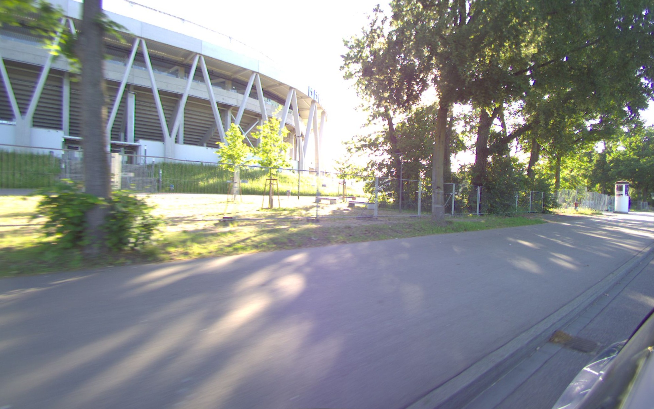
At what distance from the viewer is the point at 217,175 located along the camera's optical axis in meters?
47.1

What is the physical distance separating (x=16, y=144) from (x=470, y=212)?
2333 cm

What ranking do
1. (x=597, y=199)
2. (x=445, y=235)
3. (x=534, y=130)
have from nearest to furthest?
(x=445, y=235), (x=534, y=130), (x=597, y=199)

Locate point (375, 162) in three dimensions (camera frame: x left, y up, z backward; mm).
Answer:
(-4410, 3044, -28368)

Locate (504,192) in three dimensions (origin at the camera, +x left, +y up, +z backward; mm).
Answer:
(-13236, 603, -24628)

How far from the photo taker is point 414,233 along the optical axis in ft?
36.1

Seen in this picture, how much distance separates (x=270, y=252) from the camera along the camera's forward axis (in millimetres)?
6996

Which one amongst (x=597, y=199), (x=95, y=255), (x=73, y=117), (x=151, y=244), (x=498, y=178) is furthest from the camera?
(x=73, y=117)

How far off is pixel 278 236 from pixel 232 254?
74.6 inches

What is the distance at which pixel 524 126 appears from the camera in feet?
71.6

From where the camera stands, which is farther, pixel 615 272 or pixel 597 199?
pixel 597 199

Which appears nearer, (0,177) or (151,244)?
(151,244)

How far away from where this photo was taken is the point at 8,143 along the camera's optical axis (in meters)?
7.62

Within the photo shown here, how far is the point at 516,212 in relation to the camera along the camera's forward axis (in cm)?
2462

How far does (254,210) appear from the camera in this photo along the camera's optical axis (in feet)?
59.3

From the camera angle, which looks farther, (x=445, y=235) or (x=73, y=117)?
(x=73, y=117)

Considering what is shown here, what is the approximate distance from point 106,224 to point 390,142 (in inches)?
961

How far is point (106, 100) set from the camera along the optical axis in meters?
5.75

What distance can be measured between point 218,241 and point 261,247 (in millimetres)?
949

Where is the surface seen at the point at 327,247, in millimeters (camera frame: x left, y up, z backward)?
(-118, -1049, -7870)

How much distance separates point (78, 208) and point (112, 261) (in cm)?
100

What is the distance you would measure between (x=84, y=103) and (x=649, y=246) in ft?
51.3

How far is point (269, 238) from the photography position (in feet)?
26.7
